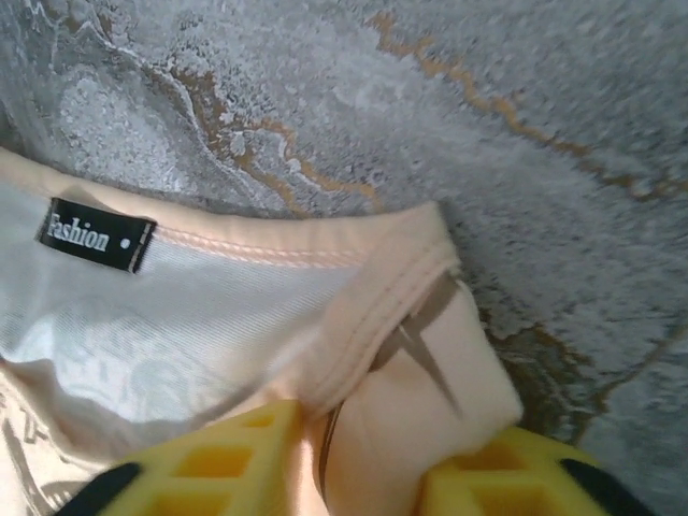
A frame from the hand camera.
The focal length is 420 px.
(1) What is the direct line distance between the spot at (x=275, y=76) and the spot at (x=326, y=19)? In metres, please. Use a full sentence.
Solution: The direct distance between the spot at (x=275, y=76) and the spot at (x=326, y=19) works out to 0.016 metres.
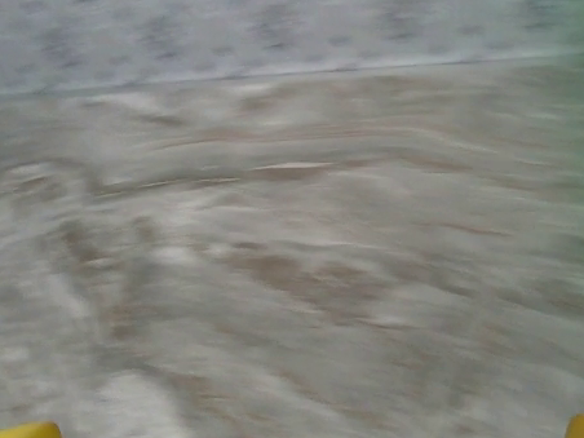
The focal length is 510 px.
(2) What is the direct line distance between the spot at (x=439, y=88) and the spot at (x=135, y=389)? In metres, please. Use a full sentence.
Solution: The direct distance between the spot at (x=439, y=88) and the spot at (x=135, y=389) works out to 0.332 metres.
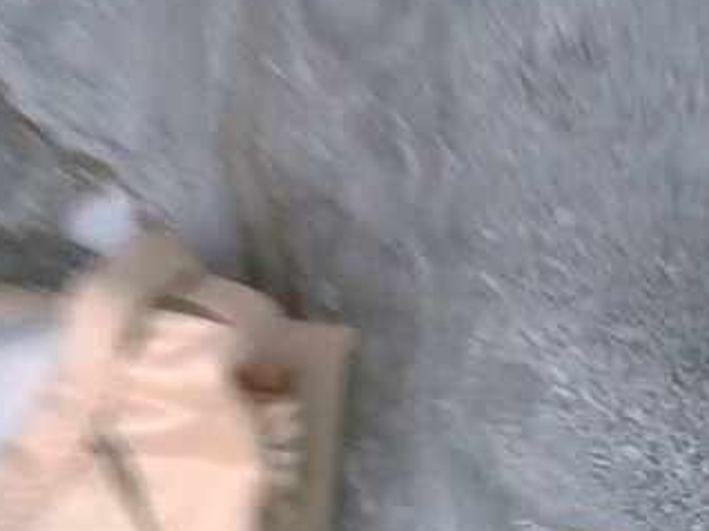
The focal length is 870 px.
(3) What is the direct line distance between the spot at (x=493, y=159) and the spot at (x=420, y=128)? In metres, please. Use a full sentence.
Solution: The direct distance between the spot at (x=493, y=159) and the spot at (x=420, y=128) works out to 0.016 metres.
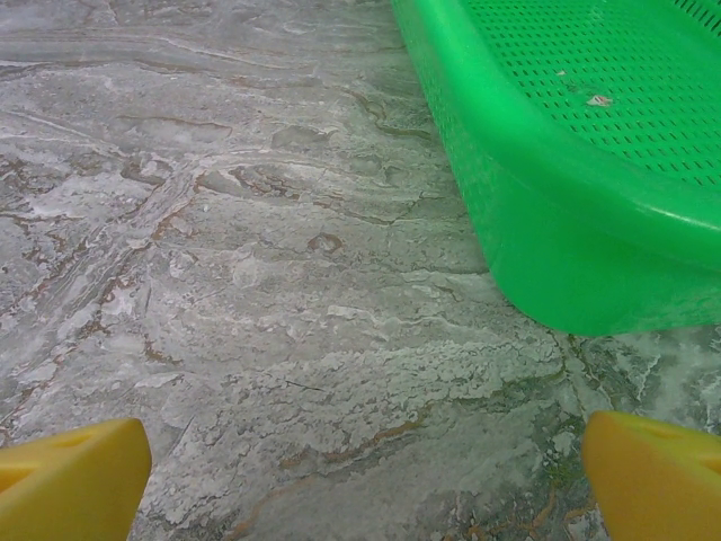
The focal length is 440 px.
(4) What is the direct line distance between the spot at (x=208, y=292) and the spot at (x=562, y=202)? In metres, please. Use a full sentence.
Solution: The direct distance between the spot at (x=208, y=292) and the spot at (x=562, y=202) works out to 0.139 metres.
